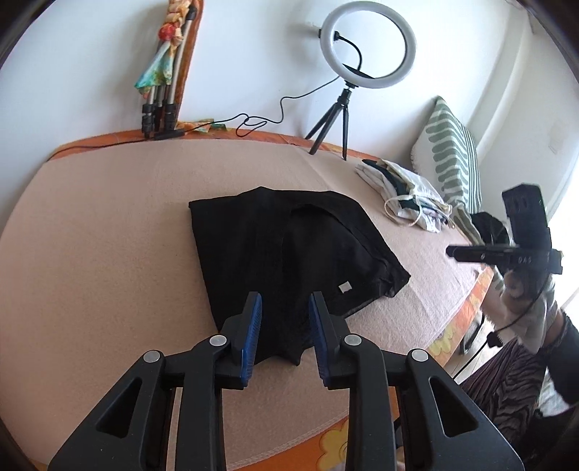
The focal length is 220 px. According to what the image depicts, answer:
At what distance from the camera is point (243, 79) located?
43.5 centimetres

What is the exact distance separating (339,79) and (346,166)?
0.910ft

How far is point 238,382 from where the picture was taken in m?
0.06

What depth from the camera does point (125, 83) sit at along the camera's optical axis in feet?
1.00

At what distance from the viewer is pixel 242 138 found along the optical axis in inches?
19.31

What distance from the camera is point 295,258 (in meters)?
0.25

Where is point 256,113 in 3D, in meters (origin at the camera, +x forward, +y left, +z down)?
(0.526, 0.077, -0.339)

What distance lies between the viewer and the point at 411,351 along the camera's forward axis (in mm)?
66

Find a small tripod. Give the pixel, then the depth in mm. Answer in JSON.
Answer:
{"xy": [344, 98], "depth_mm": 484}

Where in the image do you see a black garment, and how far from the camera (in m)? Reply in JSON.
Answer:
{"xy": [282, 246], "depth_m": 0.253}

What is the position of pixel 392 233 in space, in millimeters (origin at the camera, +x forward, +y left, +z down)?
(387, -203, -14)

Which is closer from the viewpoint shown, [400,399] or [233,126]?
[400,399]

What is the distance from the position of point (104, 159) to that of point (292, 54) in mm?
495

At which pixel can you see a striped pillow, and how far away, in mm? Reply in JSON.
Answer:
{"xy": [452, 156], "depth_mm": 691}

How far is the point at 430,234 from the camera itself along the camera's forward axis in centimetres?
46.0

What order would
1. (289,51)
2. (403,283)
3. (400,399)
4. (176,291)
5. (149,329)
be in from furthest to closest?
(289,51) → (403,283) → (176,291) → (149,329) → (400,399)

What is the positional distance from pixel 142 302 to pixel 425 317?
0.34m

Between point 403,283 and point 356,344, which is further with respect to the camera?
point 403,283

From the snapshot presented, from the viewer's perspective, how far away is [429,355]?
0.202ft

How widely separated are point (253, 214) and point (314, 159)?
318 mm

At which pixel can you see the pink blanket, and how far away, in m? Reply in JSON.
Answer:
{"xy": [109, 254], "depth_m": 0.182}
